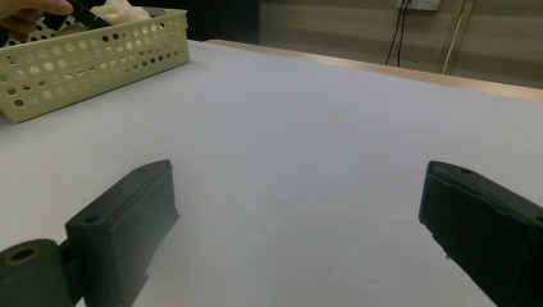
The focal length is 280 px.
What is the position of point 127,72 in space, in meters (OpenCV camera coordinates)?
(-0.210, -0.118, 0.405)

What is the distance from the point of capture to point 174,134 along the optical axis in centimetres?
29.1

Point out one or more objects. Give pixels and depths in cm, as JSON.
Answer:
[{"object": "basket", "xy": [83, 58], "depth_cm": 35.3}]

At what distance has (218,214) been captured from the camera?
7.87 inches

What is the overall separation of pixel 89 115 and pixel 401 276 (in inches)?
14.29

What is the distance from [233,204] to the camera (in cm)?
20.7

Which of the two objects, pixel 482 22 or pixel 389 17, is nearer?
pixel 482 22

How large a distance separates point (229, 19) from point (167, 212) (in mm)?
1286

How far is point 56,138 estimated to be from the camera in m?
0.294

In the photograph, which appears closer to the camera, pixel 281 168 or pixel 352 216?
pixel 352 216

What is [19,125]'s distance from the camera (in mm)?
322

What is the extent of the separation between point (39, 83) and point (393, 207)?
1.333ft

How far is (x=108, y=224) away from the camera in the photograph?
0.059m

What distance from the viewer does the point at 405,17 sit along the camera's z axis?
1277mm

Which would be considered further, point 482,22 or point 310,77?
point 482,22

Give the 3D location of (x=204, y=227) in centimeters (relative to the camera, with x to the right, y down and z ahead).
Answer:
(-4.6, 5.1, 19.1)

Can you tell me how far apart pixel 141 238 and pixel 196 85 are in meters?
0.362

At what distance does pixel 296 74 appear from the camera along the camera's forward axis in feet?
1.366
